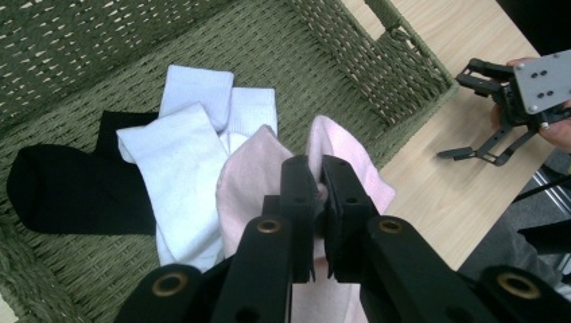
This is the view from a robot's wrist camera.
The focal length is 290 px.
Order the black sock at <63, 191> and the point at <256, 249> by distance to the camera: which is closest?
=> the point at <256, 249>
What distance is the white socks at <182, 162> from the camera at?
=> 279 millimetres
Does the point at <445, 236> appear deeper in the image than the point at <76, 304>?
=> yes
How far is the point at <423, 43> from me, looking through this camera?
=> 268 millimetres
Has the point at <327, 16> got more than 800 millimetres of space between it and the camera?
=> no
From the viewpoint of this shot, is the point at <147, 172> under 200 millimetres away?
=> no
